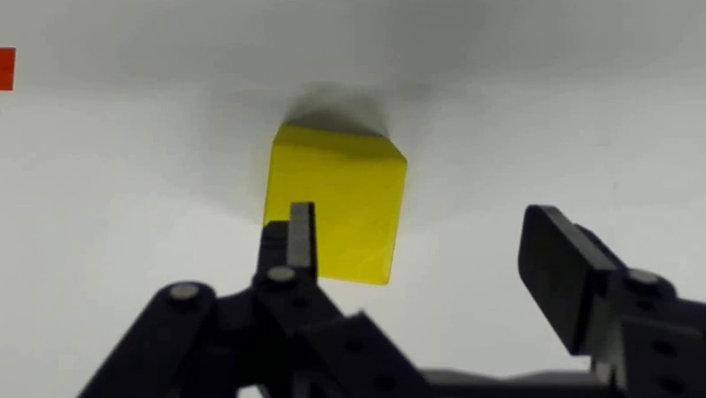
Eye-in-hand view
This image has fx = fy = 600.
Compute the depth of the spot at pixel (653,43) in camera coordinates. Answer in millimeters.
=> 265 mm
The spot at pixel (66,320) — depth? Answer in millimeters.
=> 279 mm
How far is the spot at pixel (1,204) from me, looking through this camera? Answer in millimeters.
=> 263 mm
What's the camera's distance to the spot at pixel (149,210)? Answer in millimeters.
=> 268 mm
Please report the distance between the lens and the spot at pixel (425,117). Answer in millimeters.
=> 266 mm
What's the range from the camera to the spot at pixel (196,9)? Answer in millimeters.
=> 248 mm
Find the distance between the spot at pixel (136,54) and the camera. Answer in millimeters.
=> 251 mm
